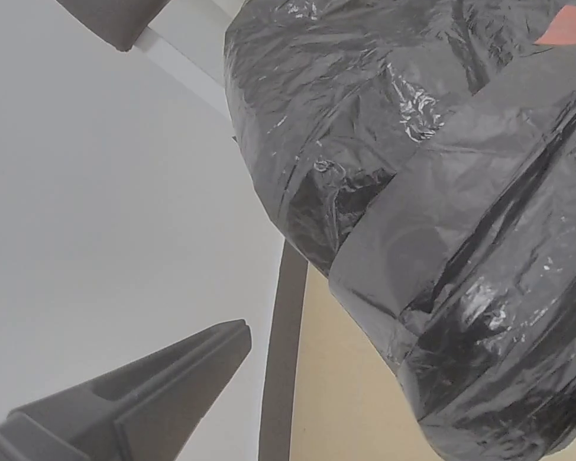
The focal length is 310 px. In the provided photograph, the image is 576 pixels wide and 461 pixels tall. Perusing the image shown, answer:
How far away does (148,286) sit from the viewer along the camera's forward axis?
0.60 m

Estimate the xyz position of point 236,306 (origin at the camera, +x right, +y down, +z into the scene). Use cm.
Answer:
(-11.9, 17.1, 72.1)

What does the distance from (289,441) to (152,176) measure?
26.75 inches

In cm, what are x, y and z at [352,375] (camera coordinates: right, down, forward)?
(12.6, 32.4, 65.2)

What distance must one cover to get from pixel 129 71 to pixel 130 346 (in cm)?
53.2

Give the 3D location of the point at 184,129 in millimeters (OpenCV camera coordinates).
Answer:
(-243, -217, 683)

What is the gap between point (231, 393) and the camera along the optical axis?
2.192 ft

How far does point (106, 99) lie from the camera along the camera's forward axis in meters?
0.56

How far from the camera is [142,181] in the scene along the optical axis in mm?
613

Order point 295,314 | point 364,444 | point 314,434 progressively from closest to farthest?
point 364,444 < point 314,434 < point 295,314

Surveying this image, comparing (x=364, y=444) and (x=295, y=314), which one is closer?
(x=364, y=444)

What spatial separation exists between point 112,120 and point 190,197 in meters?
0.23

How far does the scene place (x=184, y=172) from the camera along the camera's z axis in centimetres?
67.7

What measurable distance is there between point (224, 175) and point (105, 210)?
284 mm

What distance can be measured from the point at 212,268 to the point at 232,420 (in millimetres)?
335

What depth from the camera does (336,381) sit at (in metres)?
0.68

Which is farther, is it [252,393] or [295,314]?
[295,314]

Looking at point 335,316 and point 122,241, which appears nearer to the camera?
point 122,241

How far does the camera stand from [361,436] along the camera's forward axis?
58.4 centimetres

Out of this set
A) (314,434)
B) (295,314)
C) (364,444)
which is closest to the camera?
(364,444)

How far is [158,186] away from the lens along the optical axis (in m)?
0.64

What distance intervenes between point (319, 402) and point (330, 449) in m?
0.11

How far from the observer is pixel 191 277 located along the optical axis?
26.09 inches
